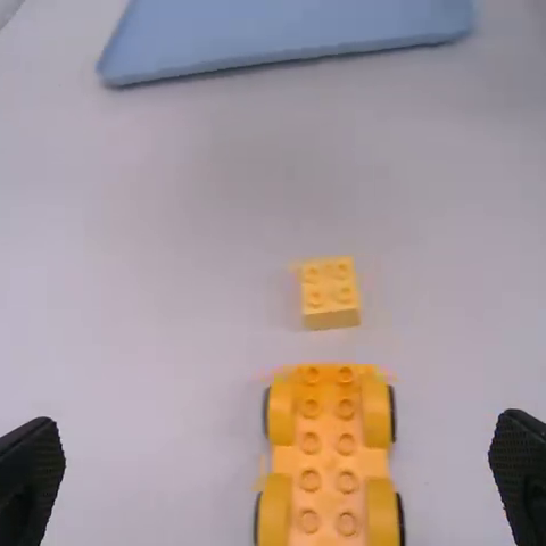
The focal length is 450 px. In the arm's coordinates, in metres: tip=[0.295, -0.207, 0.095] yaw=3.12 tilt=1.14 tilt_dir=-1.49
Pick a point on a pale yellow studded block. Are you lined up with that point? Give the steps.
Pale yellow studded block: pixel (329, 289)
Where the gripper would land if lowered straight down: (336, 526)
Error right in the picture: about 0.006 m
Error up in the picture: about 0.120 m
Picture right, in the arm's axes = (cos(yaw), sin(yaw)) = (cos(3.12), sin(3.12)) = (-1.000, 0.022)
Picture up, in the arm's axes = (-sin(yaw), cos(yaw)) = (-0.022, -1.000)
Move = error right * picture right + error up * picture up = 0.006 * (-1.000, 0.022) + 0.120 * (-0.022, -1.000) = (-0.009, -0.120) m
New position = tip + move = (0.295, -0.207) + (-0.009, -0.120) = (0.286, -0.327) m
Length of the move = sqrt((-0.009)^2 + (-0.120)^2) = 0.120 m
Lined up (within 0.02 m)? 0.120 >= 0.02, so no
